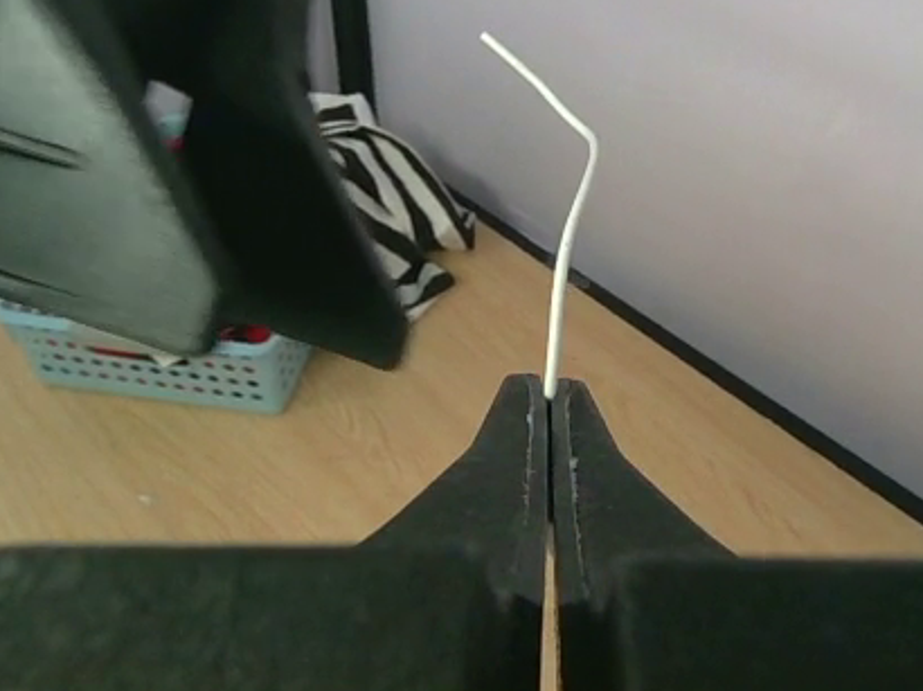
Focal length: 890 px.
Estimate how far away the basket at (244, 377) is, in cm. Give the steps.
True span ≈ 20.4 cm
Edges: (18, 343), (298, 378)
Span in the image = sqrt((298 - 18)^2 + (378 - 343)^2) = 282 px
Depth = focal length * true span / span in the image = 890 * 20.4 / 282 = 64.4 cm
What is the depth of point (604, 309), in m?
0.798
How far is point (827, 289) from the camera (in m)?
0.653
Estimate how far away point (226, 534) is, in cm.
58.9
